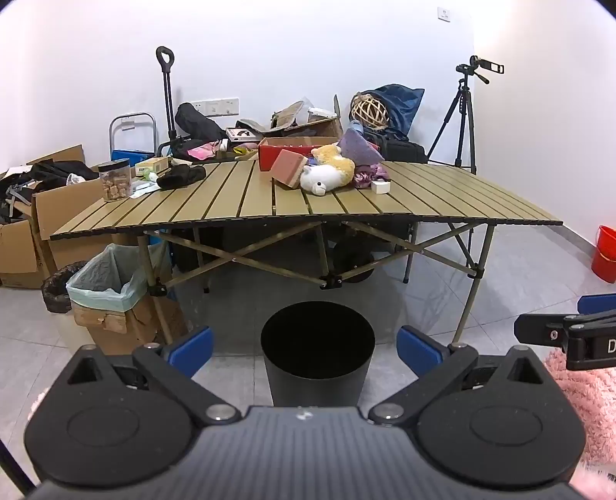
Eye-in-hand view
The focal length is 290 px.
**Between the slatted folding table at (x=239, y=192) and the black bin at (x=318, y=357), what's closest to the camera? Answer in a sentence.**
Measured from the camera, the closer of the slatted folding table at (x=239, y=192) and the black bin at (x=318, y=357) is the slatted folding table.

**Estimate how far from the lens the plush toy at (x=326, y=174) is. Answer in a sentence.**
The camera's distance to the plush toy at (x=326, y=174) comes out to 55 cm.

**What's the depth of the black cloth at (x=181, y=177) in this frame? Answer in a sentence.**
Along the camera's viewing axis, the black cloth at (x=181, y=177) is 62 cm out.

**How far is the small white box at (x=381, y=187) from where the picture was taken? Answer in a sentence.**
From the viewpoint of this photo, the small white box at (x=381, y=187) is 58 cm away.

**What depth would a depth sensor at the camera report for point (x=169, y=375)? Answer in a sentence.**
Measured from the camera, point (x=169, y=375) is 7 cm away.

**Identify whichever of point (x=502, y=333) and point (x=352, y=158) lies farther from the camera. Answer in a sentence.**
Comparing point (x=352, y=158) and point (x=502, y=333), the more distant object is point (x=502, y=333).

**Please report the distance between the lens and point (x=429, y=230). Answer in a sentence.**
Relative to the camera, point (x=429, y=230) sits at a depth of 164 cm.

